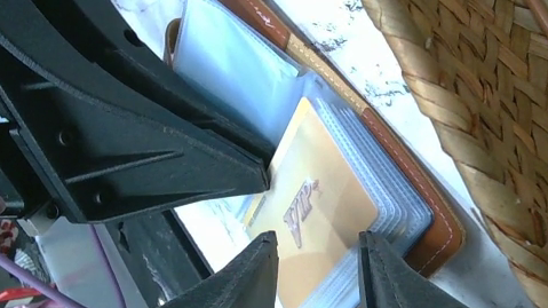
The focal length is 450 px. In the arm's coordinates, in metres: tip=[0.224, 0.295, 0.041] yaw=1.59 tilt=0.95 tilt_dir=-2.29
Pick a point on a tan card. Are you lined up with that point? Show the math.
Tan card: at (317, 206)
Going straight down, the gripper lands at: (347, 232)
Error right in the image ~ -0.017 m
Error up in the image ~ 0.005 m
Image right, in the arm's axes = (cos(yaw), sin(yaw)) = (cos(1.59), sin(1.59)) = (-0.019, 1.000)
Image up, in the arm's axes = (-sin(yaw), cos(yaw)) = (-1.000, -0.019)
Move = error right * image right + error up * image up = -0.017 * (-0.019, 1.000) + 0.005 * (-1.000, -0.019) = (-0.005, -0.017) m
Target = tip + move = (0.224, 0.295) + (-0.005, -0.017) = (0.219, 0.278) m
Length of the move = sqrt((-0.005)**2 + (-0.017)**2) = 0.018 m
Lined up (within 0.02 m)? 0.018 < 0.02, so yes
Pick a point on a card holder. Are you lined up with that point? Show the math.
Card holder: at (442, 241)
Going straight down, the gripper lands at: (347, 232)
Error right in the image ~ 0.032 m
Error up in the image ~ 0.003 m
Image right, in the arm's axes = (cos(yaw), sin(yaw)) = (cos(1.59), sin(1.59)) = (-0.019, 1.000)
Image up, in the arm's axes = (-sin(yaw), cos(yaw)) = (-1.000, -0.019)
Move = error right * image right + error up * image up = 0.032 * (-0.019, 1.000) + 0.003 * (-1.000, -0.019) = (-0.004, 0.032) m
Target = tip + move = (0.224, 0.295) + (-0.004, 0.032) = (0.220, 0.327) m
Length of the move = sqrt((-0.004)**2 + 0.032**2) = 0.032 m
Lined up (within 0.02 m)? 0.032 >= 0.02, so no
